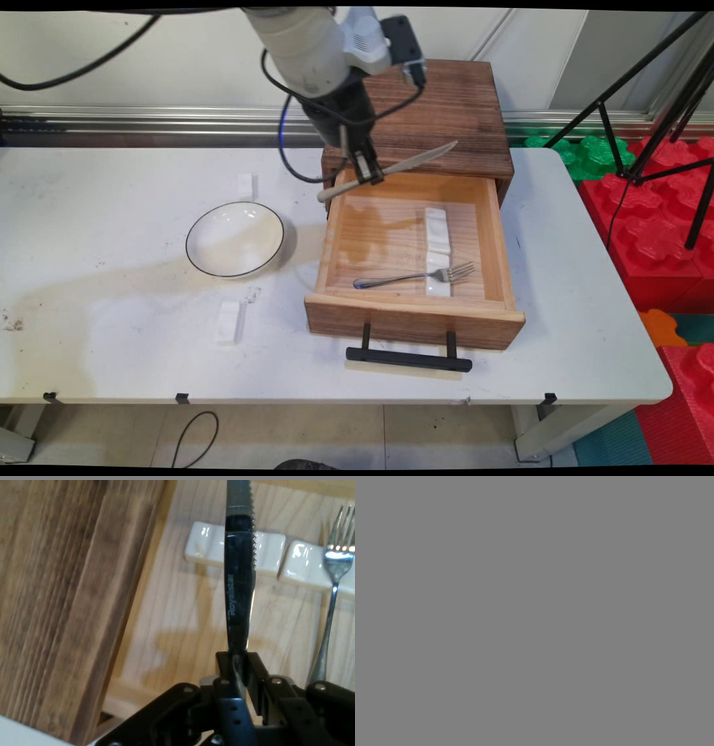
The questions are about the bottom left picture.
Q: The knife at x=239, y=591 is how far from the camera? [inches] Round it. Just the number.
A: 7
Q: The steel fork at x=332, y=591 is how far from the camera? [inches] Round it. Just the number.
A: 14
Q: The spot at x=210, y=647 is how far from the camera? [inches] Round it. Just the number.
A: 15
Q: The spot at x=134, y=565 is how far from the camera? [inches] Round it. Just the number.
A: 12
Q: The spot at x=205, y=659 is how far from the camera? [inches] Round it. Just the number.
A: 15
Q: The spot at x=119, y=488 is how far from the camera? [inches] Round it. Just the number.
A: 12
